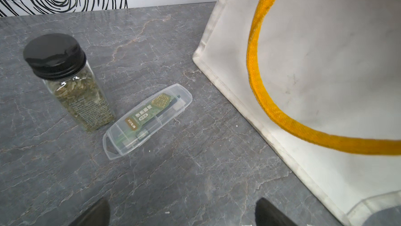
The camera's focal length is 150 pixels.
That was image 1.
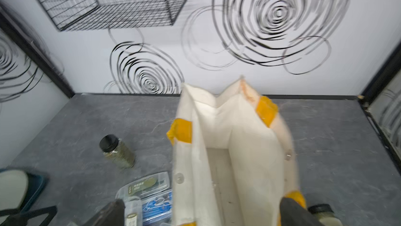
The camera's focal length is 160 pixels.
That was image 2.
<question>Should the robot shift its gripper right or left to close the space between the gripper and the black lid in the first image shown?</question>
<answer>Left</answer>
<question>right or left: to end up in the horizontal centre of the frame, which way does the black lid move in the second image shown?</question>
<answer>Right</answer>
